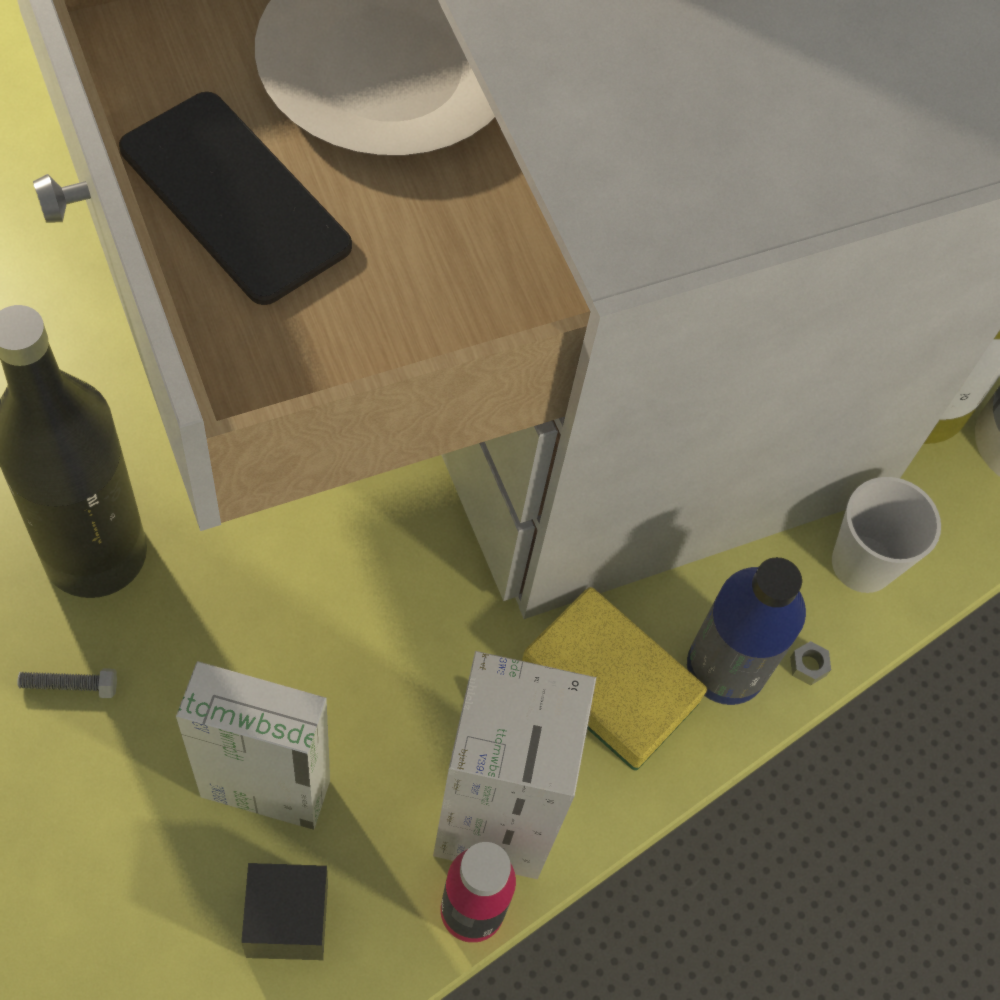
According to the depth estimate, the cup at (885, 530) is 1200 millimeters from the camera.
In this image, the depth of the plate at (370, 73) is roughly 1024 millimeters.
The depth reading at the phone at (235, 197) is 966 millimeters.
